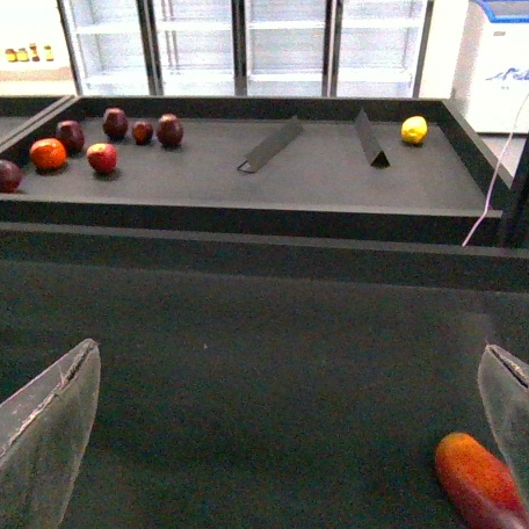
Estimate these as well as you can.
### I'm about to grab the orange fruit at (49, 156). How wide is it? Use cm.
8.1 cm.

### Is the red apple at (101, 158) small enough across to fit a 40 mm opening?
No.

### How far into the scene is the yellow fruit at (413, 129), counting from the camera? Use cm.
120.5 cm.

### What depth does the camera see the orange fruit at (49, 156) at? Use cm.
111.1 cm.

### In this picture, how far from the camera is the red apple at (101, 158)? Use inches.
42.5 in.

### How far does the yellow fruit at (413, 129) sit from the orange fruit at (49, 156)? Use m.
0.922 m.

